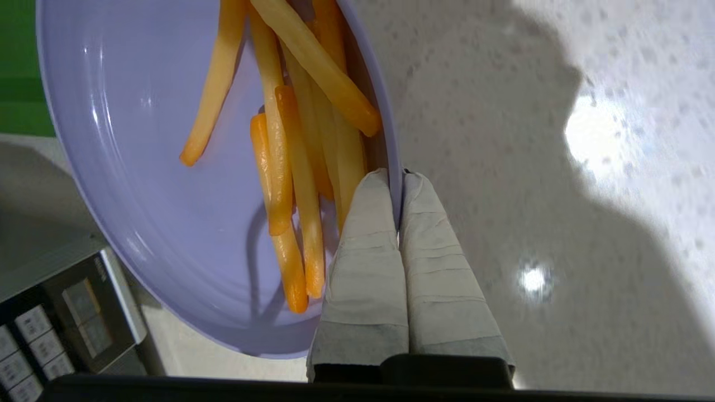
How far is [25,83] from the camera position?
0.263 m

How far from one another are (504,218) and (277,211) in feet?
0.382

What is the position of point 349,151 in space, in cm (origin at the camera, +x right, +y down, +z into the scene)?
(-0.4, -1.8, 13.1)

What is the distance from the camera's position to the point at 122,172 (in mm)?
207

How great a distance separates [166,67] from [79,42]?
43 mm

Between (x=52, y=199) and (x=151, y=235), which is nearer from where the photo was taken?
(x=151, y=235)

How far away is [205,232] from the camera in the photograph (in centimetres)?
20.8

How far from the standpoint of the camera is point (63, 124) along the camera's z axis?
7.52 inches

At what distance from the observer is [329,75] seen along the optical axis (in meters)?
0.120

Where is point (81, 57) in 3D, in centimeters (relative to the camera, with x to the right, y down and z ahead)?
(-14.4, -7.4, 18.4)

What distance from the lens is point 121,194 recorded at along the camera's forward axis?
207 mm

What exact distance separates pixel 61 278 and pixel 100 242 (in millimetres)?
37

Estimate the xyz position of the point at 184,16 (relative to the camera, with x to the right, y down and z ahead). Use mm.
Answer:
(-86, -90, 174)

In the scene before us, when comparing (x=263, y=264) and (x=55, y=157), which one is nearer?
(x=263, y=264)

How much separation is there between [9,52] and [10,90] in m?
0.029

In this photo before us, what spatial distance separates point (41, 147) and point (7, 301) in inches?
4.77

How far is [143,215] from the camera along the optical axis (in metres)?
0.210

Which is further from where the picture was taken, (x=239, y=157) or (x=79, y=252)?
(x=79, y=252)

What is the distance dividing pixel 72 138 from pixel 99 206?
1.55 inches

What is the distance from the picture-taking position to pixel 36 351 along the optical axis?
0.238 meters

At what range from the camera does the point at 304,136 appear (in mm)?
147
